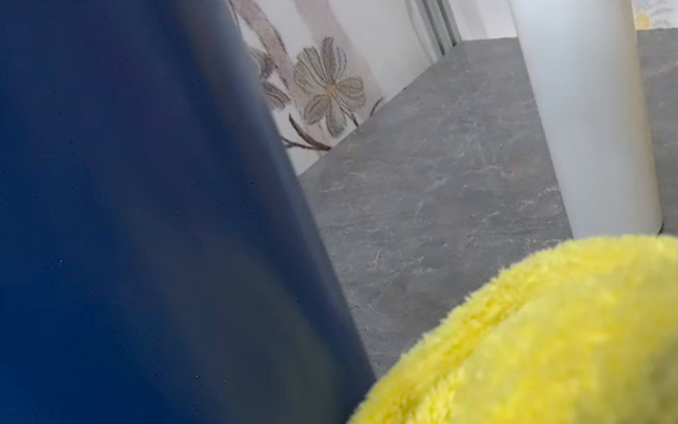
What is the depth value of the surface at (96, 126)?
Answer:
7.8 cm from the camera.
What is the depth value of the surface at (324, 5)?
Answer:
75.9 cm from the camera.
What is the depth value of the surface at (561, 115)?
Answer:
31.3 cm from the camera.
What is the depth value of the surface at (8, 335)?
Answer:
7.8 cm from the camera.
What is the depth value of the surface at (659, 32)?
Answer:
57.8 cm from the camera.
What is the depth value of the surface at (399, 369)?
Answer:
8.4 cm from the camera.
